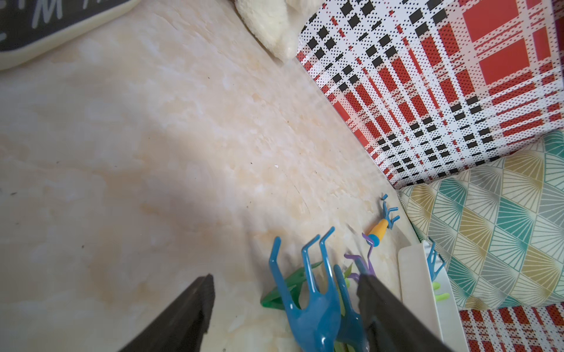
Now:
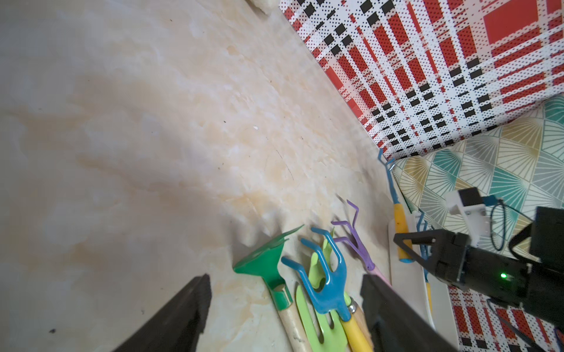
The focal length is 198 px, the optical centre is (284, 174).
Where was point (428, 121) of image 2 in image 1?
[432, 150]
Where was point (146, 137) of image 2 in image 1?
[190, 183]
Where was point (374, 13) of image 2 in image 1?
[379, 57]
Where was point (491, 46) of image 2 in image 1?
[488, 86]
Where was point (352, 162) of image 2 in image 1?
[361, 192]
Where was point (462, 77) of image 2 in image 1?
[462, 113]
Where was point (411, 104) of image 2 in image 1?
[416, 135]
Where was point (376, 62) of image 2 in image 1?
[381, 98]
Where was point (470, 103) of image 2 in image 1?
[471, 135]
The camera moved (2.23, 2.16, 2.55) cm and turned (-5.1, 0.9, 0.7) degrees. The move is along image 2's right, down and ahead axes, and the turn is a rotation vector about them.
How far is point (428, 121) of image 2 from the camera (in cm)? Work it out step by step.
Same point in image 1: (432, 150)
Lens distortion: small
Corrected for the turn = (432, 150) rotated by (5.1, -0.9, -0.7) degrees = (429, 130)
Parallax in y = 130 - 121 = 9 px, too small to triangulate
Depth by eye ≈ 61.8 cm
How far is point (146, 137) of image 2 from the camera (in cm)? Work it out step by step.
Same point in image 1: (190, 183)
Lens distortion: small
Corrected for the turn = (190, 183) rotated by (5.1, -0.9, -0.7) degrees = (186, 167)
Parallax in x = 186 - 146 = 40 px
Pixels from centre = 186 - 284 = -98 px
Depth = (focal length · move right - pixels from centre · move ahead) / parallax = (198 · 2.23 - (-98) · 2.55) / 40 = (441.54 - (-249.9)) / 40 = 691.44 / 40 = 17.3 cm
